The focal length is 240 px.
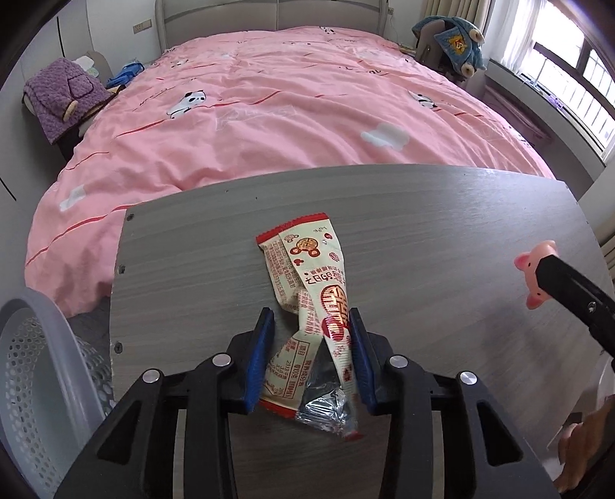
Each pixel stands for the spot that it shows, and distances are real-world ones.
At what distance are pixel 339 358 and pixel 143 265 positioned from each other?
0.461 feet

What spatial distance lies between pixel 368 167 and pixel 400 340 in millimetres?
143

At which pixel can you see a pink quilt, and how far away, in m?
(289, 113), 0.369 m

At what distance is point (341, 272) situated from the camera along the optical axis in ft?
0.394

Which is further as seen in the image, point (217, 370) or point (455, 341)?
point (455, 341)

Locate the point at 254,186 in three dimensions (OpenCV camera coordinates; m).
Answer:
(-0.040, -0.048, 0.174)

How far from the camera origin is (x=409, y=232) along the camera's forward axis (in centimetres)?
16.2

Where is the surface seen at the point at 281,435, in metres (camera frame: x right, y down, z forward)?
(-0.014, 0.095, 0.094)

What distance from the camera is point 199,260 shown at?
141mm

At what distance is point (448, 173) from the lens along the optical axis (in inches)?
8.02

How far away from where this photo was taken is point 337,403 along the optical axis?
9.0 cm

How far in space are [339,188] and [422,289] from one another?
95mm

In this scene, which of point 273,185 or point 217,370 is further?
point 273,185

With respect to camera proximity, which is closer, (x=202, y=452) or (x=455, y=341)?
(x=202, y=452)

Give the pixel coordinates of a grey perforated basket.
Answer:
(42, 364)

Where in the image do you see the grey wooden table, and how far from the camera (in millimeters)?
(442,237), 162 millimeters

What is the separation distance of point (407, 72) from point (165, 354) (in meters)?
1.020

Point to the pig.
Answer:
[531,277]

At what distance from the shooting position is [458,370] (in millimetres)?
113

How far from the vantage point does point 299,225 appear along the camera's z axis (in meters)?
0.138

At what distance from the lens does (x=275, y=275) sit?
0.431 feet
